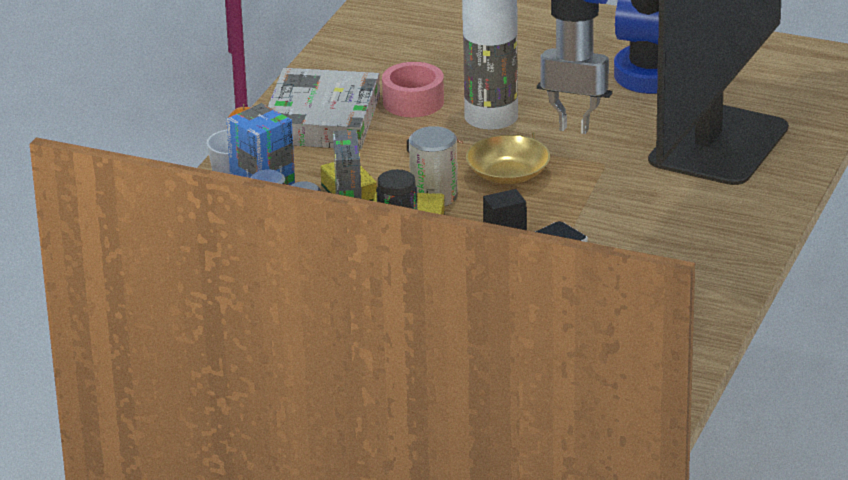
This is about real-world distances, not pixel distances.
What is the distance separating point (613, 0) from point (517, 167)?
7.830 ft

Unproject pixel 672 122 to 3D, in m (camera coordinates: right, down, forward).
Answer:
(0.380, -0.180, 4.666)

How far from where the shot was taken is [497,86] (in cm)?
492.4

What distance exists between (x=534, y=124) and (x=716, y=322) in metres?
0.64

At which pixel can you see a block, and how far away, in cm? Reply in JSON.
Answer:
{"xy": [505, 209], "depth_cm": 465.3}

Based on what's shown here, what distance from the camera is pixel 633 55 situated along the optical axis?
505.8 centimetres

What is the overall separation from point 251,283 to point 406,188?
351 mm

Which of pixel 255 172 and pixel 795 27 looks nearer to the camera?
pixel 255 172

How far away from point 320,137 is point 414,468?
744 mm

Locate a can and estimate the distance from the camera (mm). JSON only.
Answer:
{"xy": [434, 162], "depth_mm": 4711}

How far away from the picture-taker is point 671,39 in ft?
15.02

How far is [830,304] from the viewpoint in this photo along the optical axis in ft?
19.89

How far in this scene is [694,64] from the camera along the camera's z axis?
469.8cm

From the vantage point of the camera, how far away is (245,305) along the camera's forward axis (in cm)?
434.6

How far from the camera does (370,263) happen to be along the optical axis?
4221 mm

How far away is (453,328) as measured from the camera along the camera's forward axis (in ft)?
13.86

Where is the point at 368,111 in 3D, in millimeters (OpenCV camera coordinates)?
(-90, -209, 4963)

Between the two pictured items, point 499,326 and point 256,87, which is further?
point 256,87

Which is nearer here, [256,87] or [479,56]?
[479,56]
